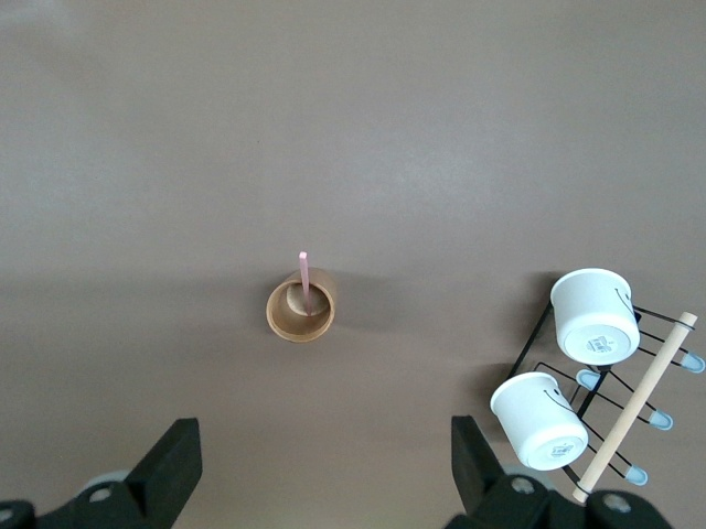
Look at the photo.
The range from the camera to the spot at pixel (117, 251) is 0.637 m.
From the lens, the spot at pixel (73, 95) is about 0.610 m away.
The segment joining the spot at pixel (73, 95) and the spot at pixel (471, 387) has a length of 0.732 m.
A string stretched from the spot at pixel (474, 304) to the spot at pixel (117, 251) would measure 0.544 m.
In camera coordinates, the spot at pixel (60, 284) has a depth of 0.644 m.
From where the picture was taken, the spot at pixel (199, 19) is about 0.596 m away.
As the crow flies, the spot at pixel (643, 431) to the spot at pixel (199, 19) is 0.909 m.
